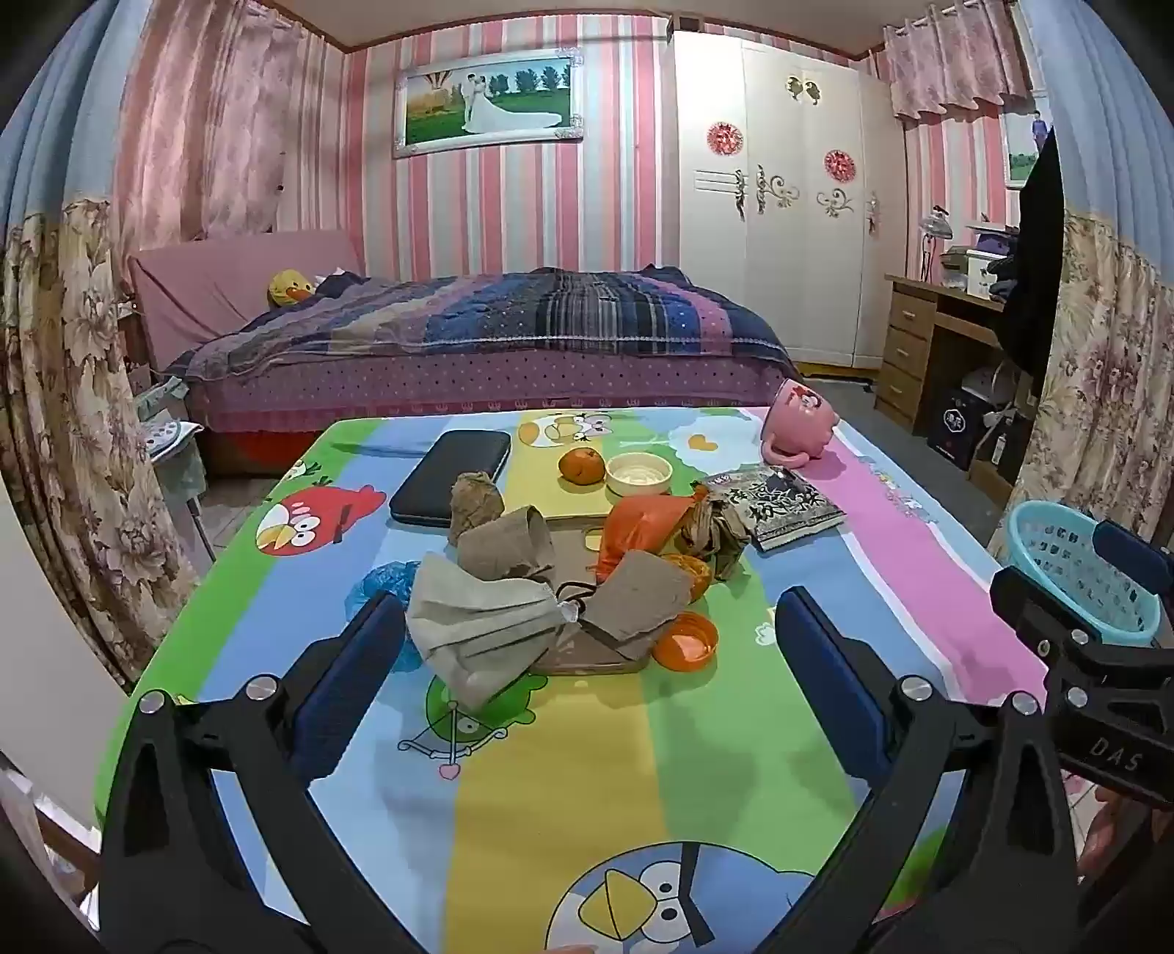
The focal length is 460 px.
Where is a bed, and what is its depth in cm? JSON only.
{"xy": [478, 330], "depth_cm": 118.1}
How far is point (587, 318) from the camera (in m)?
1.181
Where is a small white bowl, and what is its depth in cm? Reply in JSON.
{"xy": [638, 473], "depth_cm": 42.7}
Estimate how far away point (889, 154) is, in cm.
189.4
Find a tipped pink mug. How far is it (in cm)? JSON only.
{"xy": [795, 430], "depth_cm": 44.7}
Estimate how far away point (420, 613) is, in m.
0.211
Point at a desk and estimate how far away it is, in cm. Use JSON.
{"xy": [932, 338], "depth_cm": 157.2}
